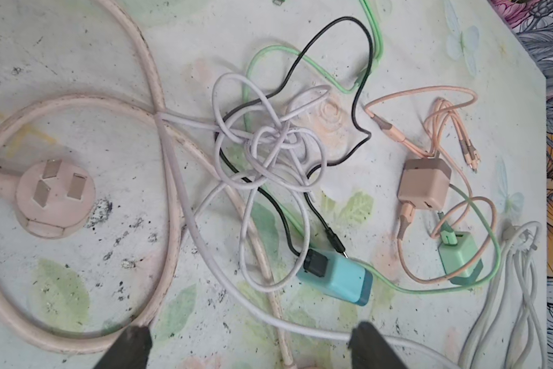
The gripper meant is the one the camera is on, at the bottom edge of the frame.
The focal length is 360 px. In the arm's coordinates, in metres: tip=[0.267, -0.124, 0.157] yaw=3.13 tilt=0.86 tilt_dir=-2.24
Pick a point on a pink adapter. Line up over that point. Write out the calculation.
Pink adapter: pixel (423, 185)
Where the gripper would land: (101, 272)
Gap right in the image ≈ 0.300 m
Gap up in the image ≈ 0.055 m
Image right, in the arm's axes = (cos(yaw), sin(yaw)) = (cos(3.13), sin(3.13)) = (-1.000, 0.012)
Image up, in the arm's axes = (-sin(yaw), cos(yaw)) = (-0.012, -1.000)
Move = gap right * image right + gap up * image up = 0.300 * (-1.000, 0.012) + 0.055 * (-0.012, -1.000) = (-0.301, -0.051) m
Target = tip + move = (0.267, -0.124) + (-0.301, -0.051) = (-0.034, -0.175) m
Distance to move = sqrt((-0.301)^2 + (-0.051)^2) = 0.305 m
Lined up before moving (within 0.02 m)? 0.305 >= 0.02, so no
